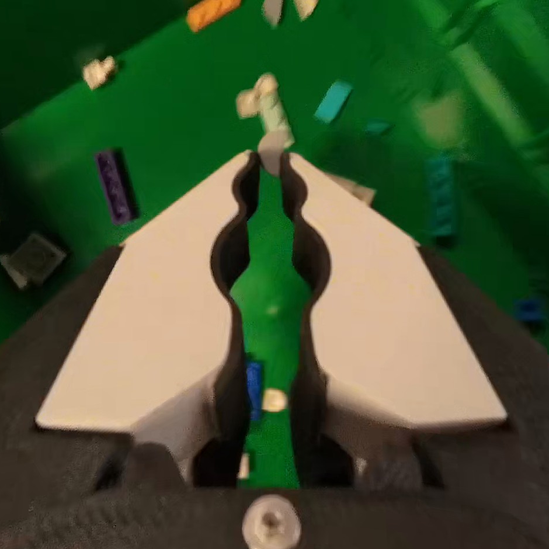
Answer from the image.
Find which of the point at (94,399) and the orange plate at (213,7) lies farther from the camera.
The orange plate at (213,7).
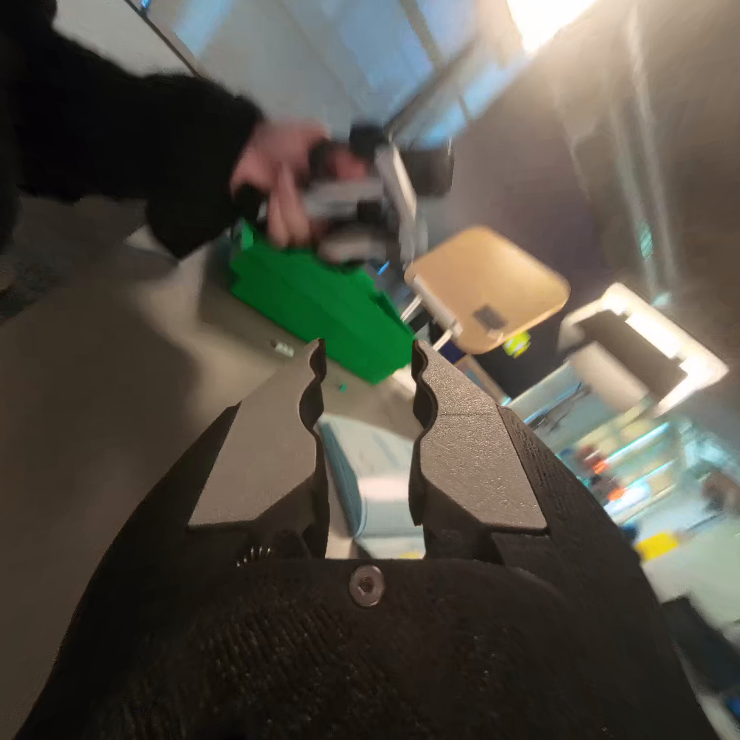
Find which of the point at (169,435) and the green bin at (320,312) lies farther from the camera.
The green bin at (320,312).
